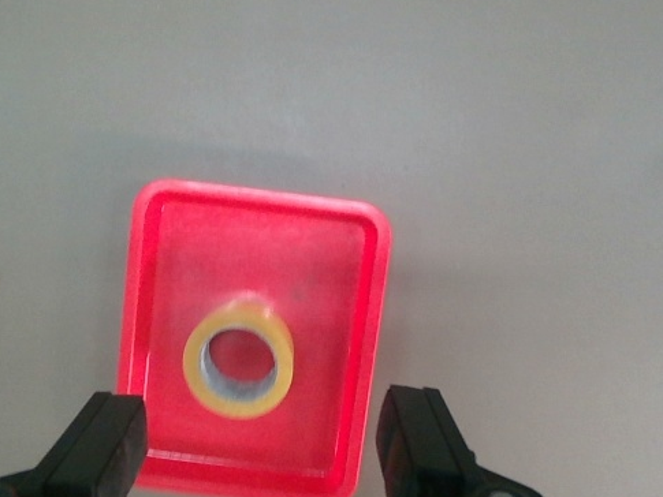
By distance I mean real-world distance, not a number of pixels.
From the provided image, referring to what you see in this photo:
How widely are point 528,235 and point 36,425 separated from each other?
1.908 feet

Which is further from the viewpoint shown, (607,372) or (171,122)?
(607,372)

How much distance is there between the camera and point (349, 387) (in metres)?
0.580

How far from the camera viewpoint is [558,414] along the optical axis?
60.3 centimetres

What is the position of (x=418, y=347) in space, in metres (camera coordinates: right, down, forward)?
(0.094, 0.108, 0.587)

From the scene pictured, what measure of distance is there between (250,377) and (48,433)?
0.240 metres

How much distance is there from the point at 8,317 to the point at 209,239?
0.240m

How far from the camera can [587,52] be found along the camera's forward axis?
55.3 cm

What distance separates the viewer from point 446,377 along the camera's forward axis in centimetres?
59.2

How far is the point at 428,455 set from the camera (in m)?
0.182

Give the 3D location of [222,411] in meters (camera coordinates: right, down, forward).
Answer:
(-0.112, 0.167, 0.539)

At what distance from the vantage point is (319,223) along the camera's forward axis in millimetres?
562

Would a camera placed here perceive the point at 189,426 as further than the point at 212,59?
Yes

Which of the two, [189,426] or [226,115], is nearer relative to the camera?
[226,115]

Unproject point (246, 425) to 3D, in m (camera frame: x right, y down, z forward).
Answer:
(-0.095, 0.197, 0.590)

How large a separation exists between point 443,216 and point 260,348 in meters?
0.244

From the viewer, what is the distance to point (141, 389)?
57.1 cm

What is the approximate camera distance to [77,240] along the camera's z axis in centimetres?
55.4

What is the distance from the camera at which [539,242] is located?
0.577 m

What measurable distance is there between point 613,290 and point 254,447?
0.428 meters

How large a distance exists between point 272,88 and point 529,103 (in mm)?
268
